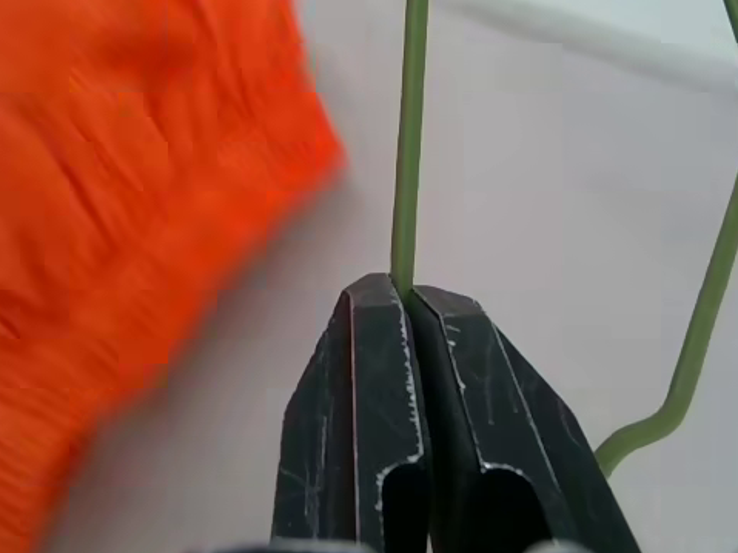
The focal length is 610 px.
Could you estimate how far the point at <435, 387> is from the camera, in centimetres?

6.9 cm.

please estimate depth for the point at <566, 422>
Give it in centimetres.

6.5 cm.

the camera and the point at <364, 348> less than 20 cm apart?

Yes.

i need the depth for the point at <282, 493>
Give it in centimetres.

5.9 cm.

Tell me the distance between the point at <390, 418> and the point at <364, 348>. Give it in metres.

0.011 m.

